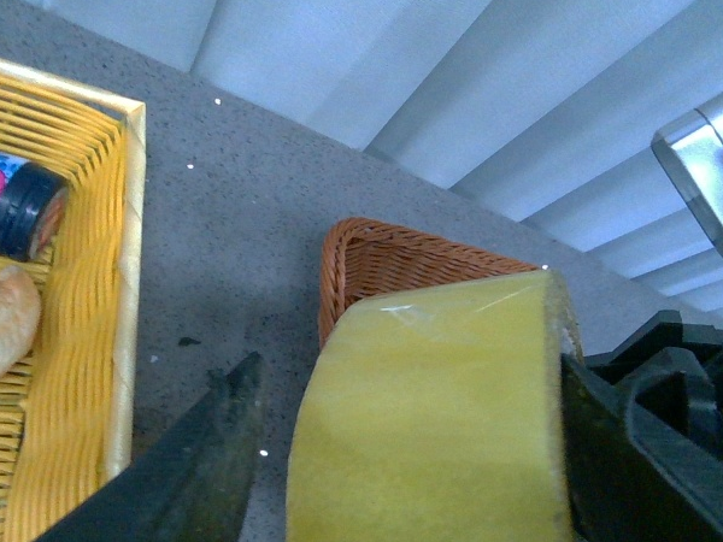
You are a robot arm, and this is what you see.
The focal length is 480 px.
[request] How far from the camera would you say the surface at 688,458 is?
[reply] Approx. 68 mm
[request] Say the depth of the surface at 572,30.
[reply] Approx. 349 mm
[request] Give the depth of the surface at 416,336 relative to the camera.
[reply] Approx. 99 mm
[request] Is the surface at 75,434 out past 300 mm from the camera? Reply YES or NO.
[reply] NO
